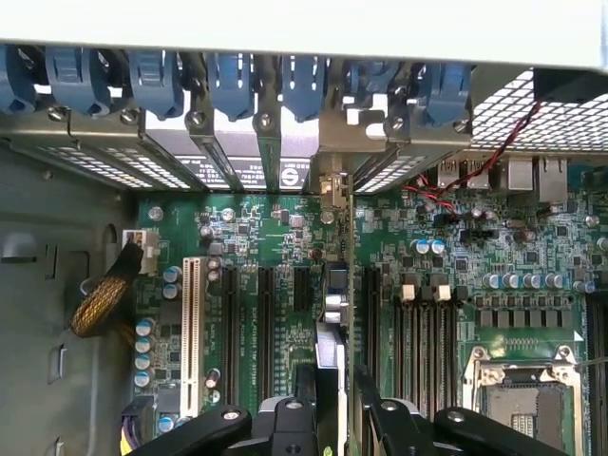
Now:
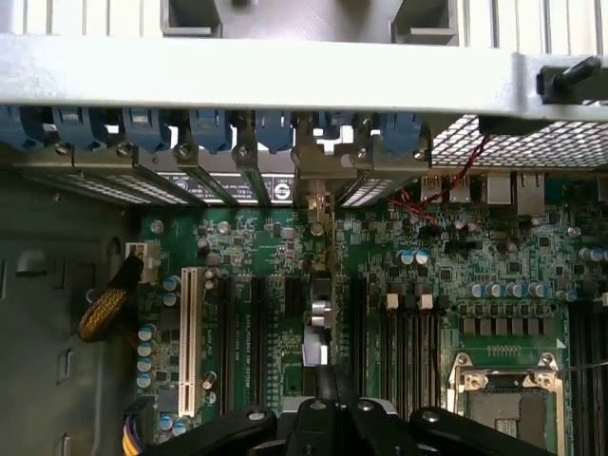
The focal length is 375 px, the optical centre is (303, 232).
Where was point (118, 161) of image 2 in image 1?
[121, 129]
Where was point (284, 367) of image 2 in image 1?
[292, 363]
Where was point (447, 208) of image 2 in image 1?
[463, 195]
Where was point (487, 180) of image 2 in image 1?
[509, 165]
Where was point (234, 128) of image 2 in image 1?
[255, 94]
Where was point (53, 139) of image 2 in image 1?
[46, 102]
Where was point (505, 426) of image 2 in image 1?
[522, 421]
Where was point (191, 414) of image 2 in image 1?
[194, 414]
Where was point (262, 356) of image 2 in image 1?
[270, 352]
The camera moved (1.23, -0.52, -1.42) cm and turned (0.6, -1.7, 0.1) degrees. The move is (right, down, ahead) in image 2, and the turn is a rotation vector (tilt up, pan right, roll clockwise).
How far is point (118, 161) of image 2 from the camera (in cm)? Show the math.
Same point in image 1: (121, 129)
Lens distortion: small
With the camera's turn undone = (121, 129) rotated by (-0.6, 1.7, -0.1) degrees = (135, 135)
Disparity in y = 135 - 161 = -26 px
Pixels from centre = 135 - 232 = -97 px
Depth = (focal length * move down - pixels from centre * move ahead) / disparity = (375 * (-0.52) - (-97) * (-1.42)) / (-26) = (-195 - 137.74) / (-26) = -332.74 / (-26) = 12.8 cm
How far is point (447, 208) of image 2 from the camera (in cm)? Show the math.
Same point in image 1: (463, 195)
Lens distortion: small
With the camera's turn undone = (463, 195) rotated by (-0.6, 1.7, -0.1) degrees = (476, 198)
Disparity in x = 476 - 447 = 29 px
Pixels from centre = 476 - 303 = 173 px
Depth = (focal length * move right - pixels from centre * move ahead) / disparity = (375 * 1.23 - 173 * (-1.42)) / 29 = (461.25 - (-245.66)) / 29 = 706.91 / 29 = 24.4 cm
